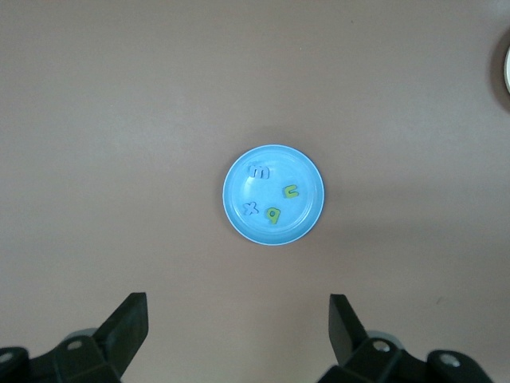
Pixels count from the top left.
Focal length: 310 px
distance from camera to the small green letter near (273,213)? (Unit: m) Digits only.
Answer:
0.632
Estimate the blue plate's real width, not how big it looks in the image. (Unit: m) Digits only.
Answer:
0.198
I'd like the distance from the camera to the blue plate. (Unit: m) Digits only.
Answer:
0.627
